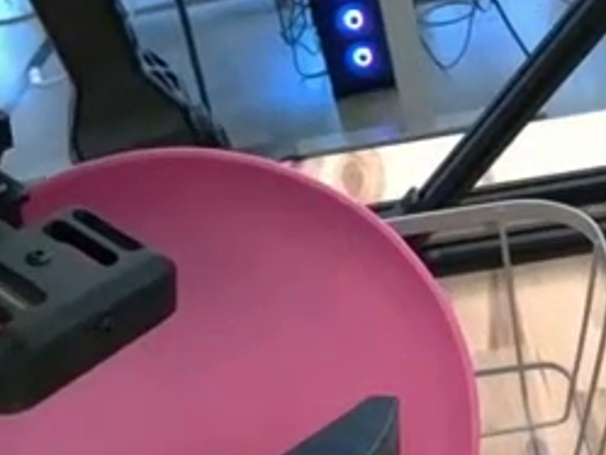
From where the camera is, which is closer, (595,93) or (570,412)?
(570,412)

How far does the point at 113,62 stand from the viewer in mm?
458

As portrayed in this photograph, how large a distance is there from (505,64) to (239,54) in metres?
0.95

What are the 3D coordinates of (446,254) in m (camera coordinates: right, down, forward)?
(0.100, 0.018, 0.539)

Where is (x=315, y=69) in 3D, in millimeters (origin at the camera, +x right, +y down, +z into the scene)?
(53, -502, 2616)

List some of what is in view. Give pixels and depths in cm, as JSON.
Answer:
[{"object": "magenta plate", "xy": [212, 414], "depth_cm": 29.6}]

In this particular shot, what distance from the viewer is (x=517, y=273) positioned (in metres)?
0.53

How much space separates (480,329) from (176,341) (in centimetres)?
25.6

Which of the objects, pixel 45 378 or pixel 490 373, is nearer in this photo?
pixel 45 378

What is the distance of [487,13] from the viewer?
2627 mm

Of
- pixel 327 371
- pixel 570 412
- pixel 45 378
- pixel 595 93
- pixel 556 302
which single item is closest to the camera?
pixel 45 378

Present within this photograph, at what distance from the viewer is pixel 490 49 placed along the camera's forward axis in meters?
2.44

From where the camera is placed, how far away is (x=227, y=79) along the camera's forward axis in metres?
2.70

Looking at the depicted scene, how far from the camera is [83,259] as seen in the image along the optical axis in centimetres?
20.7

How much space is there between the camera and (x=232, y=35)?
298.0 cm

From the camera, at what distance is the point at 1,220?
0.784 feet

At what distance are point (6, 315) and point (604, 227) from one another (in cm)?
42.5

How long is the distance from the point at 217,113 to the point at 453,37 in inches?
30.61
